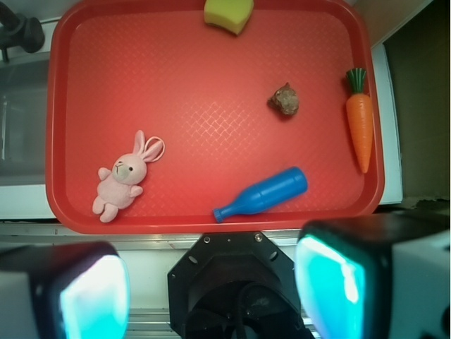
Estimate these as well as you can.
What's the blue bottle's width?
A) 16 mm B) 108 mm C) 57 mm D) 31 mm
Answer:
D
If you measured straight from the red tray seen at column 60, row 127 to the toy carrot seen at column 359, row 128 with a ruler, what would you get?
A) 366 mm B) 185 mm C) 727 mm
Answer:
A
What's the as-the-crow-flies distance from the yellow sponge seen at column 229, row 14 to the pink plush bunny seen at column 123, row 179?
A) 417 mm B) 234 mm
Answer:
B
I need the length of the blue bottle.
A) 108 mm B) 62 mm
Answer:
A
